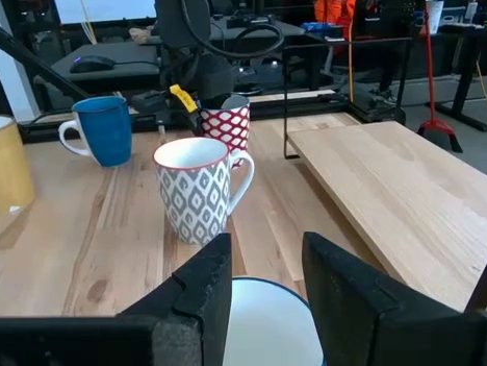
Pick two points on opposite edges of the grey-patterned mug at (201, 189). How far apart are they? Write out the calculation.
Real size ~ 10.2 cm
Endpoints: (161, 197), (249, 181)
Apparent size = sqrt((249 - 161)**2 + (197 - 181)**2) = 89 px
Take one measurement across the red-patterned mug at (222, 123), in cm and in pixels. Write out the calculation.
Real size ~ 7.1 cm
Endpoints: (202, 123), (249, 123)
Apparent size = 249 - 202 = 47 px
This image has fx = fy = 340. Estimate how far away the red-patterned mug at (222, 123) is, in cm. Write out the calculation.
Depth = focal length * real size / apparent size = 340 * 7.1 / 47 = 51.4 cm
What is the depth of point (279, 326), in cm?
19.4
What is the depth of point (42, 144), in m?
0.686
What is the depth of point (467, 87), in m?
2.941
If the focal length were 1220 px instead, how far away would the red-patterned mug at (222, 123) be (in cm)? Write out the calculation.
Depth = focal length * real size / apparent size = 1220 * 7.1 / 47 = 184.3 cm
